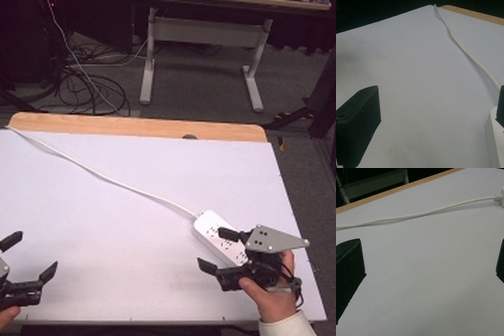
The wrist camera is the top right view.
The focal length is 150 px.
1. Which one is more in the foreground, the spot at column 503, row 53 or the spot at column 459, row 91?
spot at column 459, row 91
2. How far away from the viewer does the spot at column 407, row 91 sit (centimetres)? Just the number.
27.6
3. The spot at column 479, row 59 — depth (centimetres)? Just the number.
32.8
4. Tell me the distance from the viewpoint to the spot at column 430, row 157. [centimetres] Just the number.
18.7
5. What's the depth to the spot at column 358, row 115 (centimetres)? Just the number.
6.7
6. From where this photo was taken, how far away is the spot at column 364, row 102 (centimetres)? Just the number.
7.3
